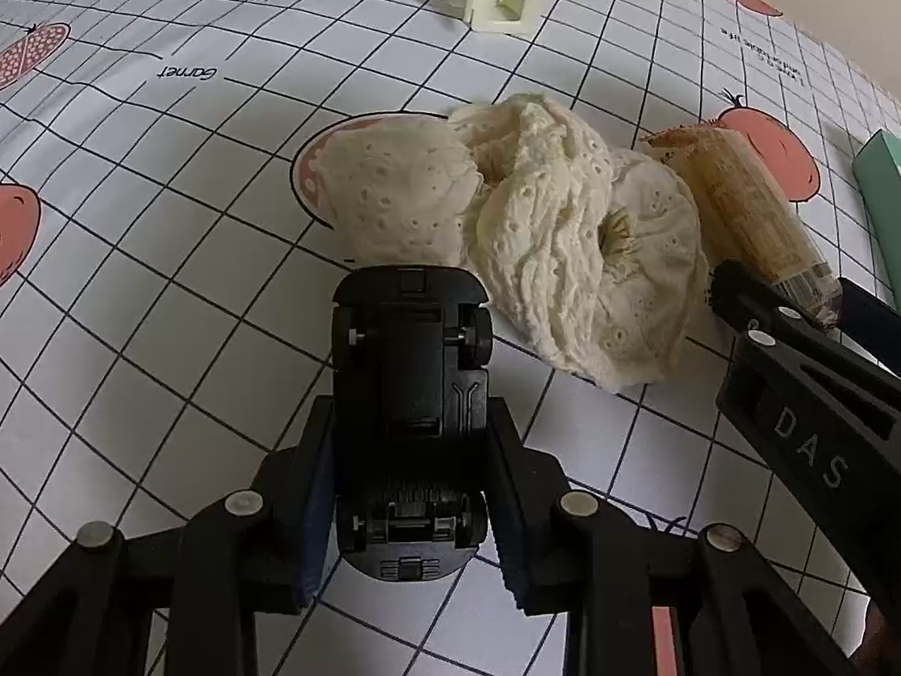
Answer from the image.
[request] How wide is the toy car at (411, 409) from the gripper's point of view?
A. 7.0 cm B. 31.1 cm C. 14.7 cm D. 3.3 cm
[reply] D
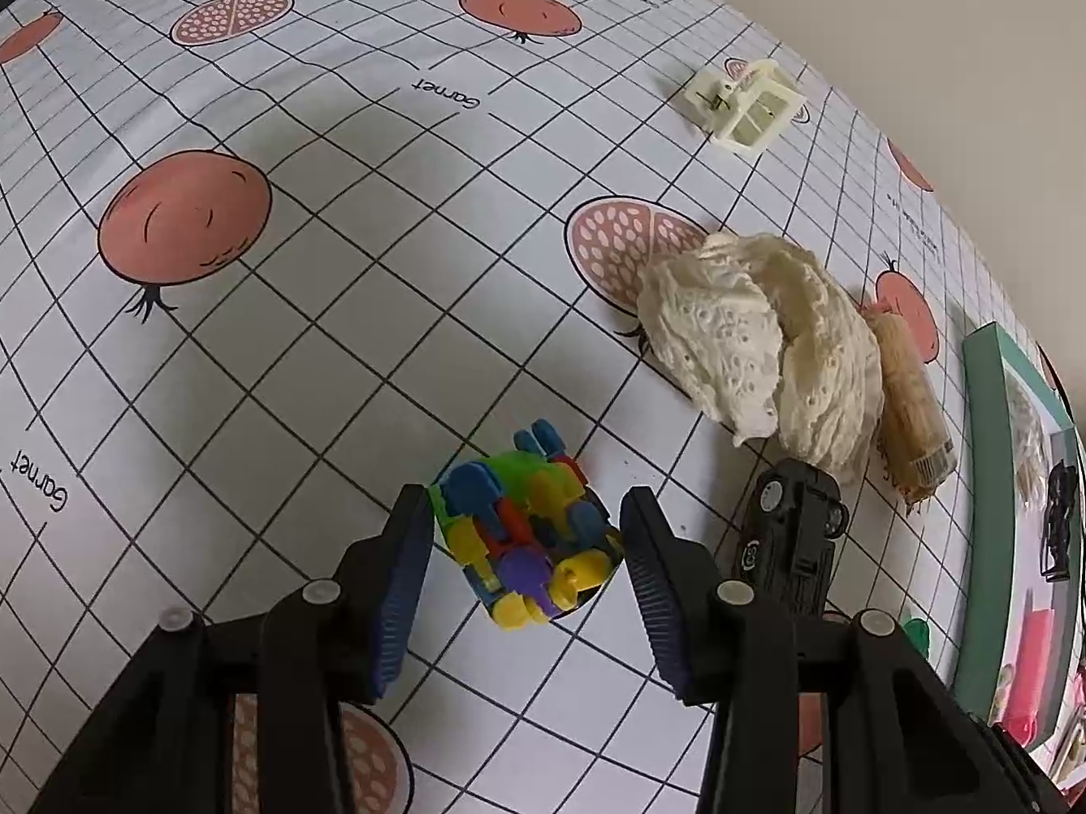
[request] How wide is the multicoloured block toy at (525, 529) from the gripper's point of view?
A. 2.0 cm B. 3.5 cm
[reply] B
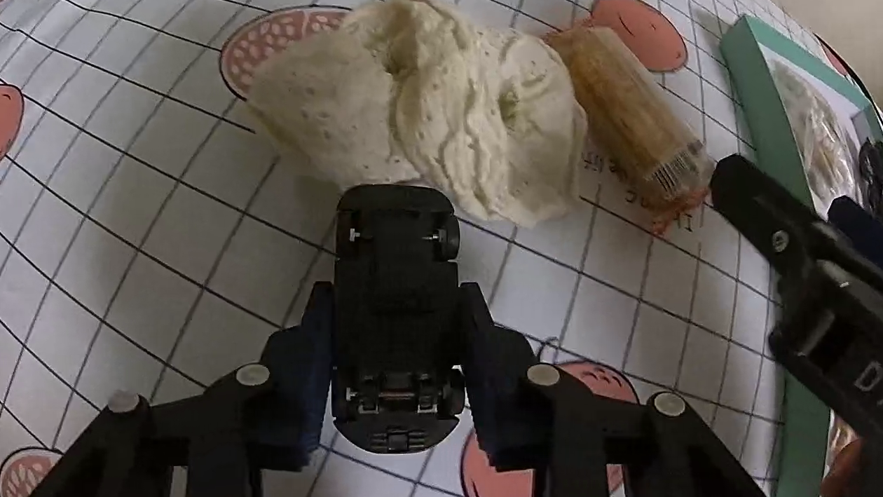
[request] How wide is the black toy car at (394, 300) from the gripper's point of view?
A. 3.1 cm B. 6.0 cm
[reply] A
